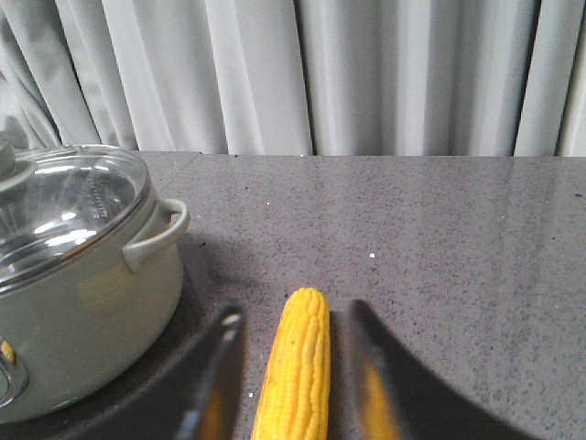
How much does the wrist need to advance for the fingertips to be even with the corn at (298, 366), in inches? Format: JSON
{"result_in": 6.4}

